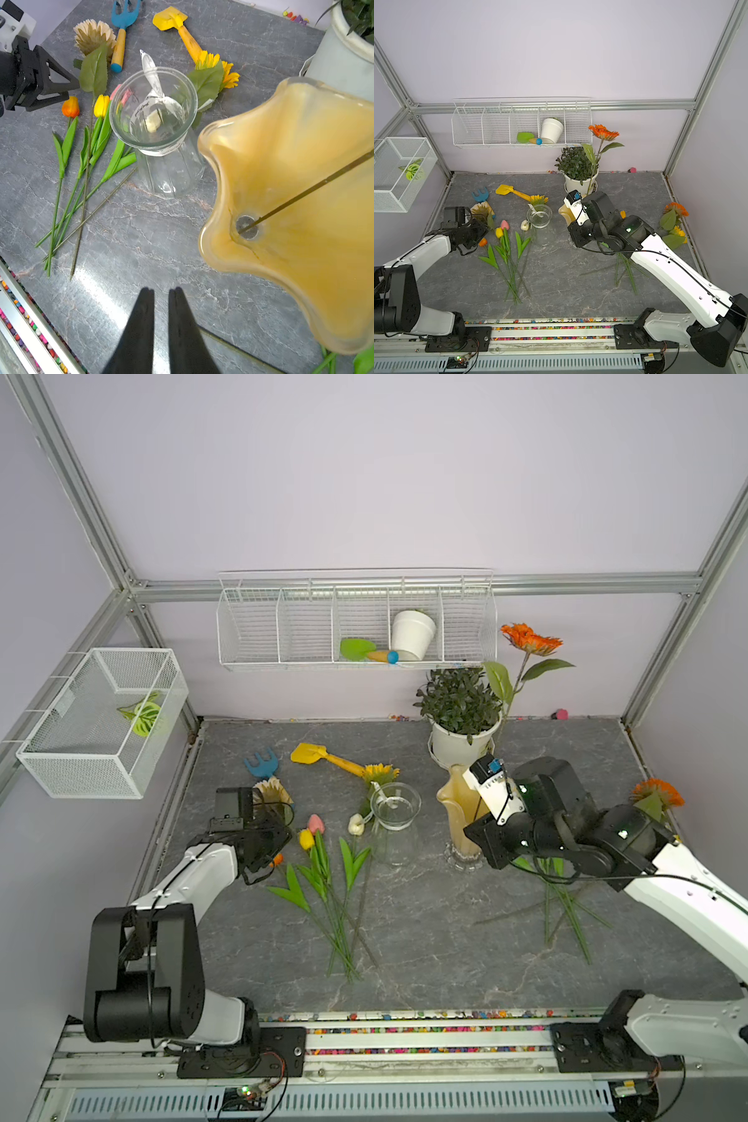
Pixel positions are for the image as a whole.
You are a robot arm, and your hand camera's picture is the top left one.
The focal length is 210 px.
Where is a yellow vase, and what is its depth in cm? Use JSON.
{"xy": [328, 194], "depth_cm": 17.5}
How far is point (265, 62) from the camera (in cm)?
41.8
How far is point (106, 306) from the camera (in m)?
0.337
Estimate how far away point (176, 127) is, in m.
0.227
